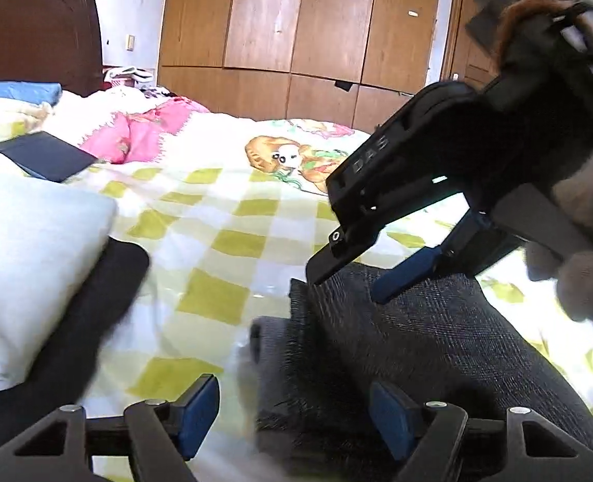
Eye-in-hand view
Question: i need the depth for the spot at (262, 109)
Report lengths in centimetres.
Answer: The camera is 231.5 centimetres from the spot at (262, 109).

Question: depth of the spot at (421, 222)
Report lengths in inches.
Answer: The depth is 24.1 inches.

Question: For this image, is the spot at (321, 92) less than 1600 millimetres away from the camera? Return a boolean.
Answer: False

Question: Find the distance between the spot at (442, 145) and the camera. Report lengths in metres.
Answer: That's 0.147 metres.

